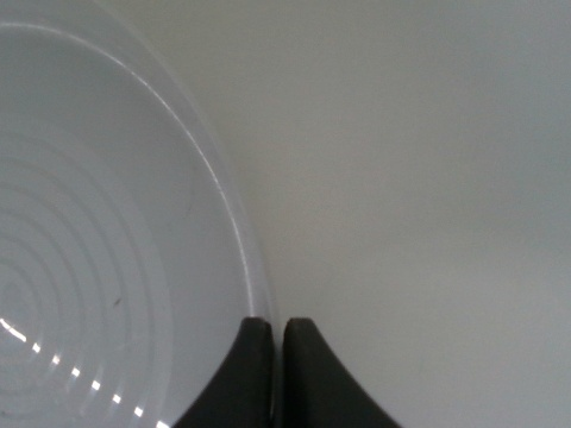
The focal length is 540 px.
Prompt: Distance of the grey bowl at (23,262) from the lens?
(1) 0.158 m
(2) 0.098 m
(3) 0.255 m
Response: 1

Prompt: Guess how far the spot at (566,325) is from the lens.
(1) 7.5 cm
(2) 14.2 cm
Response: 2

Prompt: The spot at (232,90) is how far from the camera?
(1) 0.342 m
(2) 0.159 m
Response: 2

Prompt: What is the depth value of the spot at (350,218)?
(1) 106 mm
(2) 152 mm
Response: 2

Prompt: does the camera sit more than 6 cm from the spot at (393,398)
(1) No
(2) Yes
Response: 2

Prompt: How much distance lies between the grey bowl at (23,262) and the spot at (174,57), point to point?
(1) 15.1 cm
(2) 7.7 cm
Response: 2

